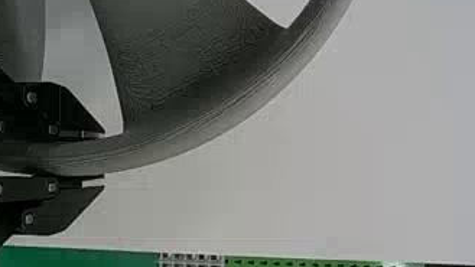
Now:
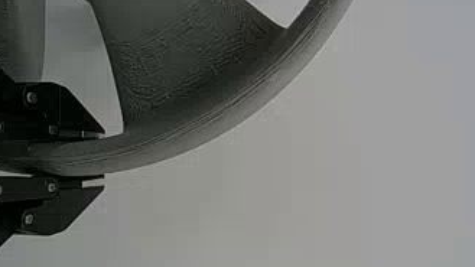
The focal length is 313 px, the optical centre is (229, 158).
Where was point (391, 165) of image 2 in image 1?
[364, 126]
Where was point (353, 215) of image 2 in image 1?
[327, 169]
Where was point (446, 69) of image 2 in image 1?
[419, 44]
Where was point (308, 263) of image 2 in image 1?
[285, 209]
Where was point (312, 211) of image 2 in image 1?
[291, 163]
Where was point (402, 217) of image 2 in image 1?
[370, 172]
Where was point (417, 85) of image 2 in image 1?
[393, 56]
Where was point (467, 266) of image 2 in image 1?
[424, 219]
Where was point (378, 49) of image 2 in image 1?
[360, 22]
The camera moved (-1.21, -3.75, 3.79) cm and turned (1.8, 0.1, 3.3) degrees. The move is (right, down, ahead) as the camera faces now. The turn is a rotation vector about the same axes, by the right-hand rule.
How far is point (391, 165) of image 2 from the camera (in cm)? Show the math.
In image 1: (364, 126)
Lens distortion: small
Without the rotation = (364, 126) rotated by (-1.8, -0.1, -3.3) degrees = (361, 128)
Disparity in y = 128 - 165 = -37 px
Pixels from centre = 128 - 158 = -30 px
Depth = (focal length · move down - pixels from centre · move ahead) / disparity = (313 · (-3.75) - (-30) · 3.79) / (-37) = (-1173.75 - (-113.7)) / (-37) = -1060.05 / (-37) = 28.6 cm
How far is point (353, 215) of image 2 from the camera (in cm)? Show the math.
In image 1: (327, 169)
Lens distortion: small
Without the rotation = (327, 169) rotated by (-1.8, -0.1, -3.3) degrees = (327, 173)
Disparity in y = 173 - 215 = -42 px
Pixels from centre = 173 - 158 = 15 px
Depth = (focal length · move down - pixels from centre · move ahead) / disparity = (313 · (-3.75) - 15 · 3.79) / (-42) = (-1173.75 - 56.85) / (-42) = -1230.6 / (-42) = 29.3 cm
